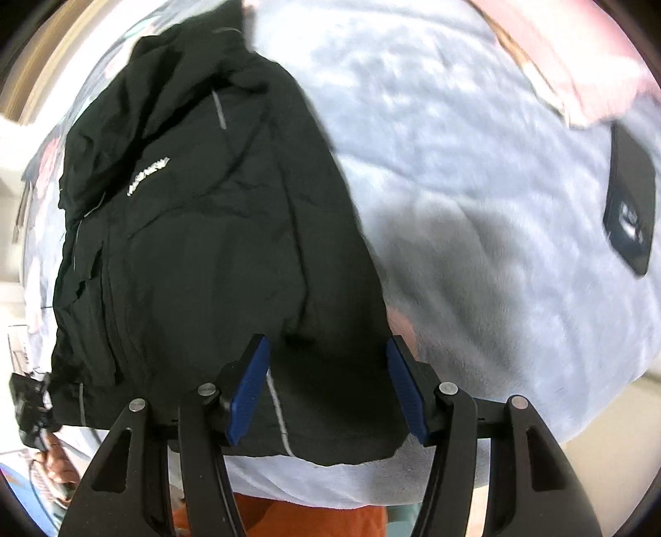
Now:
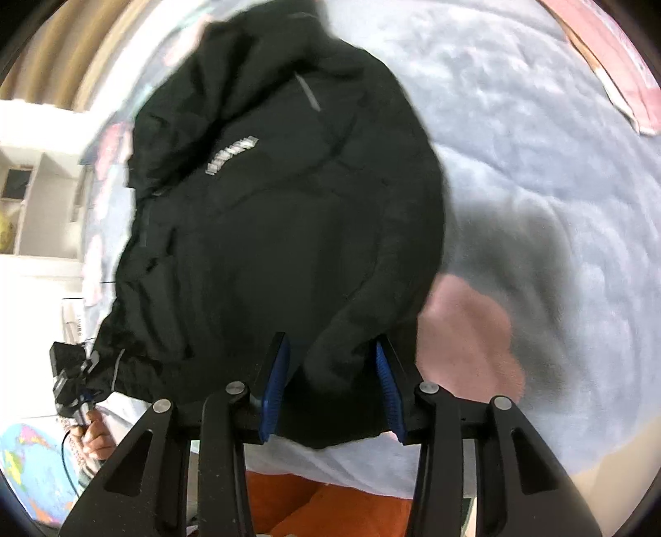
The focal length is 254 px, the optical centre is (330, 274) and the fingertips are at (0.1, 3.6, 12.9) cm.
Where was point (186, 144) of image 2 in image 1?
[107, 165]
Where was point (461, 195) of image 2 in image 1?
[357, 203]
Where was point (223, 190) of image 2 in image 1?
[136, 212]
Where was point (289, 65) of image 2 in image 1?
[204, 81]
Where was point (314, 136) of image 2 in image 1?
[217, 154]
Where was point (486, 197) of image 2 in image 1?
[382, 203]
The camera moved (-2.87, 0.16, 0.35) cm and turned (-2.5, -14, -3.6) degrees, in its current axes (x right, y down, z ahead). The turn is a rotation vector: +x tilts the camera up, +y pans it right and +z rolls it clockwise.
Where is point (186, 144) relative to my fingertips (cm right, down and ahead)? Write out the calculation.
Match in image 1: (107, 165)
Lens distortion: too large to triangulate
Estimated depth ~ 22.6 cm
Right of the camera ~ -16.4 cm
Down from the camera ~ -14.7 cm
From the fingertips = (right, down, depth) - fingertips = (-16.4, -14.7, 22.6) - (0.1, 3.6, 12.9) = (-16.5, -18.3, 9.7) cm
Between the fingers? no
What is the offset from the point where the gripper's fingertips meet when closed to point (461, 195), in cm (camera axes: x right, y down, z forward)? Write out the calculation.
Match in image 1: (357, 203)
Lens distortion: too large to triangulate
Estimated depth ~ 14.9 cm
Right of the camera ~ 8.8 cm
Down from the camera ~ -5.3 cm
From the fingertips = (right, down, depth) - fingertips = (8.8, -5.3, 14.9) - (0.1, 3.6, 12.9) = (8.7, -8.9, 2.0) cm
Between the fingers? no
